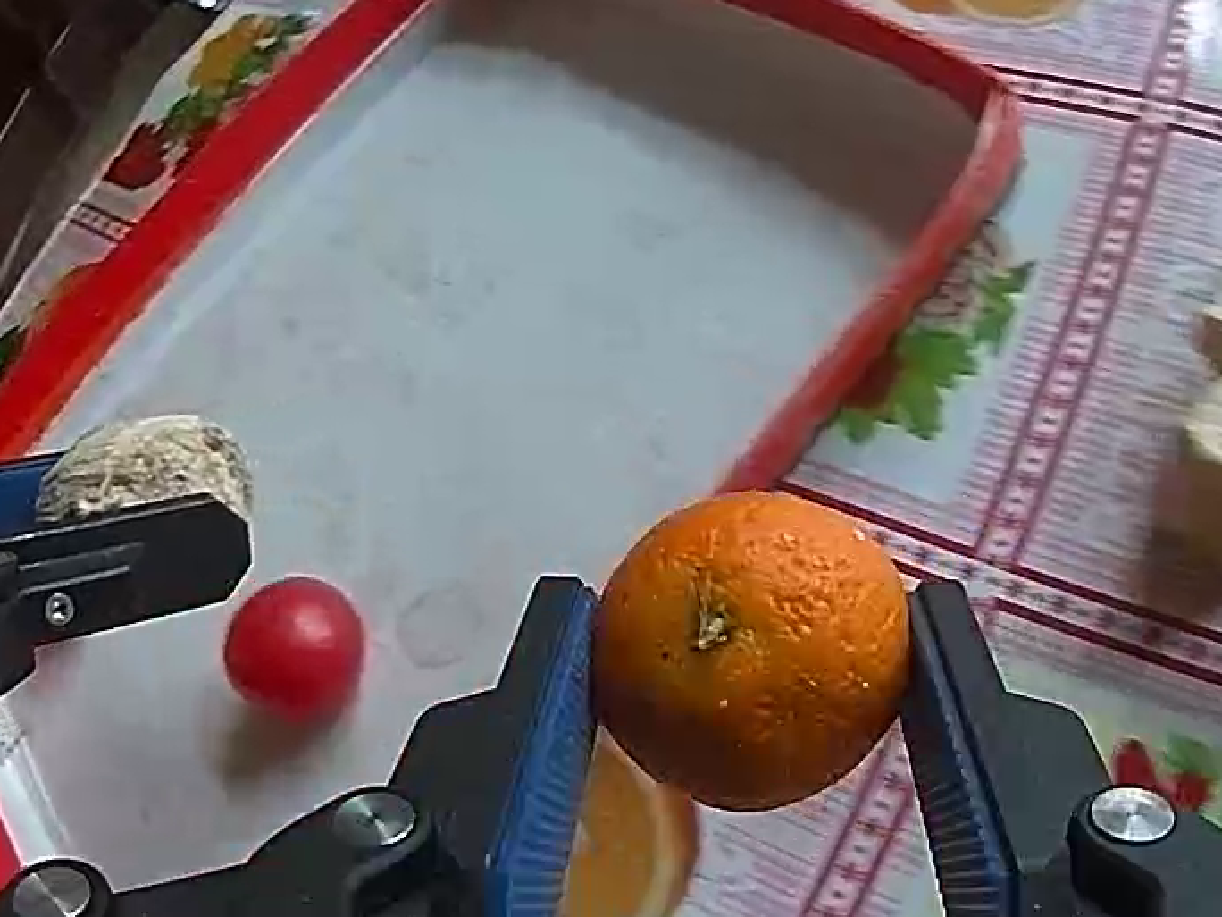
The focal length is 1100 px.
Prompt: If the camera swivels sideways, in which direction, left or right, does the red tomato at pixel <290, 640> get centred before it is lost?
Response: left

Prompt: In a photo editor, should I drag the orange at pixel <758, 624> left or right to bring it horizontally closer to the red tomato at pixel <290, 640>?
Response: left

